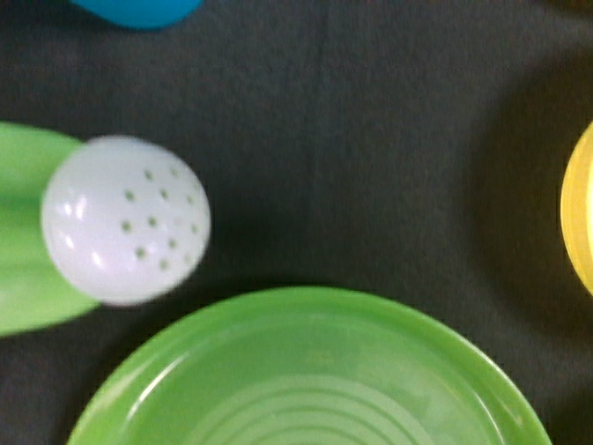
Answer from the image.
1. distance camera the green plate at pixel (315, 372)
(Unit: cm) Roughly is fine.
About 22 cm.
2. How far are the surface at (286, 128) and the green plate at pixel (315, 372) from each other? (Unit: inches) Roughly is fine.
About 4 in.
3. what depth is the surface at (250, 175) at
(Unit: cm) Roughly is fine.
About 22 cm.
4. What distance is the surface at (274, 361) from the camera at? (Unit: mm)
About 216 mm.
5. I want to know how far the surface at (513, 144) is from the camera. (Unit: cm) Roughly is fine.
About 22 cm.
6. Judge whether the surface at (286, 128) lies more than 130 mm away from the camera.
Yep.
